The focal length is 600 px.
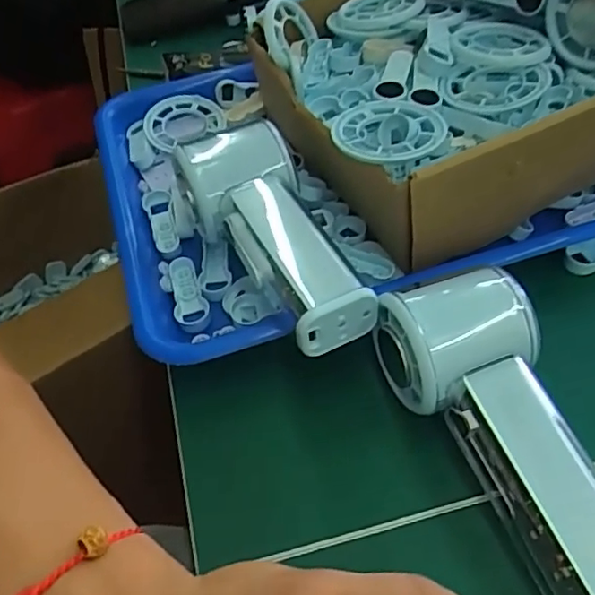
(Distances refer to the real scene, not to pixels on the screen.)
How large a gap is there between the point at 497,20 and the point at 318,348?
0.228m

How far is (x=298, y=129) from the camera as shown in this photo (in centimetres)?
36.5

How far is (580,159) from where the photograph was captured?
12.04 inches

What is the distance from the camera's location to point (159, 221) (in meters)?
0.379

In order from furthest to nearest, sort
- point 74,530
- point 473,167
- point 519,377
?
point 473,167, point 519,377, point 74,530

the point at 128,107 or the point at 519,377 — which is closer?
the point at 519,377

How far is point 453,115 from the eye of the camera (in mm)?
316

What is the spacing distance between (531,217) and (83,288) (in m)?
0.532

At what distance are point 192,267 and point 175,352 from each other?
76 mm

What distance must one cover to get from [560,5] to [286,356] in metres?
0.239

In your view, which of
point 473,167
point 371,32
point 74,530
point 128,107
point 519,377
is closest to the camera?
point 74,530

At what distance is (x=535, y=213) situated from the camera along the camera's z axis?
33.6 centimetres

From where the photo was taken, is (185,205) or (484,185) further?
(185,205)

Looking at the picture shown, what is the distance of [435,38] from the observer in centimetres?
34.7

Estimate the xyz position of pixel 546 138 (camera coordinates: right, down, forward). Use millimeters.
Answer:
(118, -75, 285)

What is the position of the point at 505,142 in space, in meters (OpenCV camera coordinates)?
(0.096, -0.072, 0.278)

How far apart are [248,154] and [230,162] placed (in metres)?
0.011

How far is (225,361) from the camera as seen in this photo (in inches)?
11.53

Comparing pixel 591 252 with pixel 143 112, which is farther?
pixel 143 112

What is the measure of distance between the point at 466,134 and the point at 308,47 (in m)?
0.133

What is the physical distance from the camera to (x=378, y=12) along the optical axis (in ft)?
1.241

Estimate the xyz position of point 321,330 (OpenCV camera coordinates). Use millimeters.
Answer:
(11, 15, 267)

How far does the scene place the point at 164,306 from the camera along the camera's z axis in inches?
13.26
